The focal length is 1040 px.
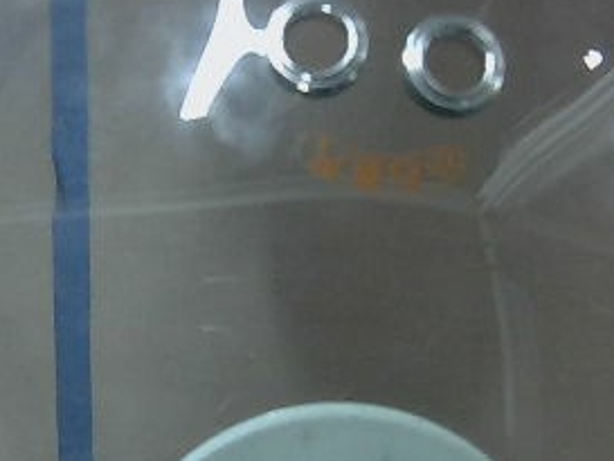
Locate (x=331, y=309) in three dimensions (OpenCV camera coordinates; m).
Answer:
(0.006, 0.020, 0.261)

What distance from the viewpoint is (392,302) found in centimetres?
26.1

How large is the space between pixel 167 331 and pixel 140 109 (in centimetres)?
5.5

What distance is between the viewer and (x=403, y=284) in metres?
0.26

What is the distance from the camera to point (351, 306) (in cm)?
26.1

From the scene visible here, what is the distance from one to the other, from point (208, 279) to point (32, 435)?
60 mm

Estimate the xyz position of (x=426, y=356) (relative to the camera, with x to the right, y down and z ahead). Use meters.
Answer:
(0.030, 0.032, 0.262)

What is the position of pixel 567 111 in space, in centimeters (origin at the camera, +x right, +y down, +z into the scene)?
(6.3, -2.8, 25.6)

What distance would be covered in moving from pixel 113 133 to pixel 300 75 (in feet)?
0.16

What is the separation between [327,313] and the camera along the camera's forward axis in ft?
0.85

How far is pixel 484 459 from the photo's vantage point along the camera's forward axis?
0.15 m

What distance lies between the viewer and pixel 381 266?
260 millimetres

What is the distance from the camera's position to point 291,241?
259mm

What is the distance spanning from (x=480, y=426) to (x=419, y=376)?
0.066 feet

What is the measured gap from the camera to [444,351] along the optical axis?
0.860 feet

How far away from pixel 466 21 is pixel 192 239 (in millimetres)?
84

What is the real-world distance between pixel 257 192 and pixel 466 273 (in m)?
0.06

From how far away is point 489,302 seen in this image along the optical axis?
0.859 feet
